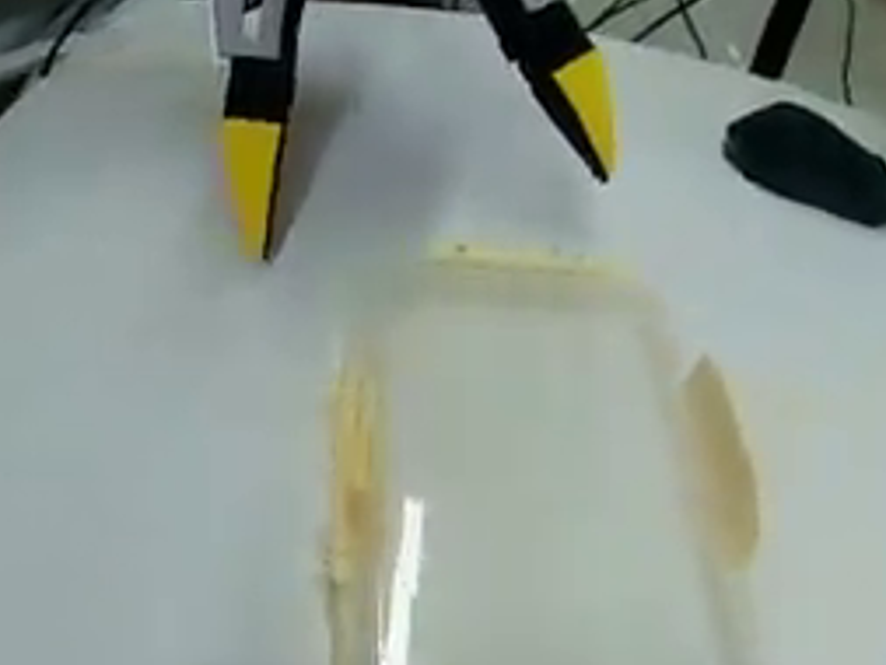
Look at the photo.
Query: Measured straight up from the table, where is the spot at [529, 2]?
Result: ~0.090 m
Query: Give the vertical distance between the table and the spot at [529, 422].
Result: ~0.000 m
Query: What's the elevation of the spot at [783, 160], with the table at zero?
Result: ~0.018 m
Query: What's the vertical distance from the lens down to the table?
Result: ~0.174 m
